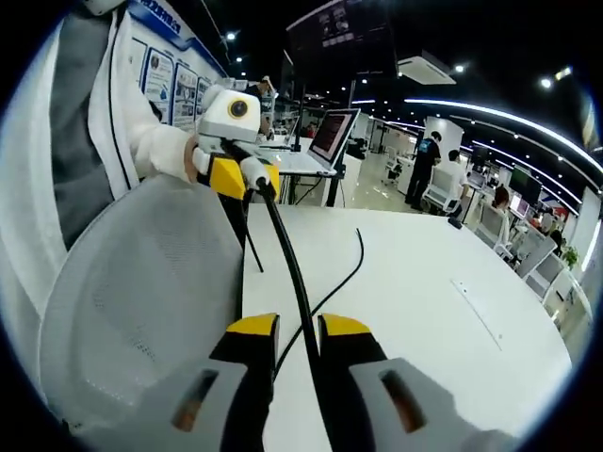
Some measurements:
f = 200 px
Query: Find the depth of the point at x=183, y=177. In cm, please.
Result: 27.0
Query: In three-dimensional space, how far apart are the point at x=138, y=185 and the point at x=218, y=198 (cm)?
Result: 21.6
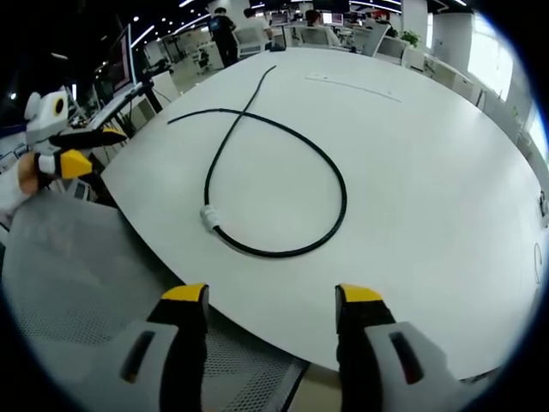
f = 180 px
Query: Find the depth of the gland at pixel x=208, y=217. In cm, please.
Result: 21.5
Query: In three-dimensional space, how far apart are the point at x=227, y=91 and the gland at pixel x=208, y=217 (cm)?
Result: 45.0
